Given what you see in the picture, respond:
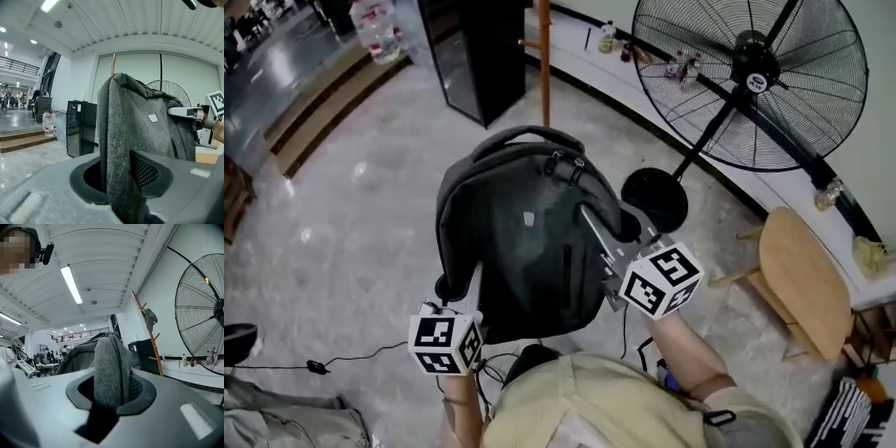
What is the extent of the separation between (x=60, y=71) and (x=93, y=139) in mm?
2965

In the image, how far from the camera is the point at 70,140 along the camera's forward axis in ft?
3.81

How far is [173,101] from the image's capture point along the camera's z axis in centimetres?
19.3

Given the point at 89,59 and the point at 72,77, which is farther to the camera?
the point at 72,77

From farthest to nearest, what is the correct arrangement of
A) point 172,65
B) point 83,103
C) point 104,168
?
point 172,65 → point 83,103 → point 104,168

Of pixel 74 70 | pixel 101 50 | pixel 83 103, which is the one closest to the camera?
pixel 83 103

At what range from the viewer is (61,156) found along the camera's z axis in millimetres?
1159

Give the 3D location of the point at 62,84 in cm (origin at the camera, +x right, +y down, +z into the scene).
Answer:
(-179.6, -99.5, 232.8)

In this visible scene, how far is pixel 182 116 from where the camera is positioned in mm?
151

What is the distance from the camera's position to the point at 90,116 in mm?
1243

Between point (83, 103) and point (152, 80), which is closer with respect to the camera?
point (83, 103)

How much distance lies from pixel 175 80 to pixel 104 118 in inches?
76.36

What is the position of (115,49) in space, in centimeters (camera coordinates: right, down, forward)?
(5.4, -169.7, 164.4)

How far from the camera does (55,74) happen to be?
8.562 feet

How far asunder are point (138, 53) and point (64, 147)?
2.94 meters

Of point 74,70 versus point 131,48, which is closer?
point 131,48

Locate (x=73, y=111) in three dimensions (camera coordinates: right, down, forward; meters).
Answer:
(-0.620, -0.016, 1.118)

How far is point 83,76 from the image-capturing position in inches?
75.67

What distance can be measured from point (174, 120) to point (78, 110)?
1143mm

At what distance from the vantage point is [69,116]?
115.5cm

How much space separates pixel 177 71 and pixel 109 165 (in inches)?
83.14

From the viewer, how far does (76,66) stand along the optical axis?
2095 millimetres

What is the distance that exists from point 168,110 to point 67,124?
1.40 m
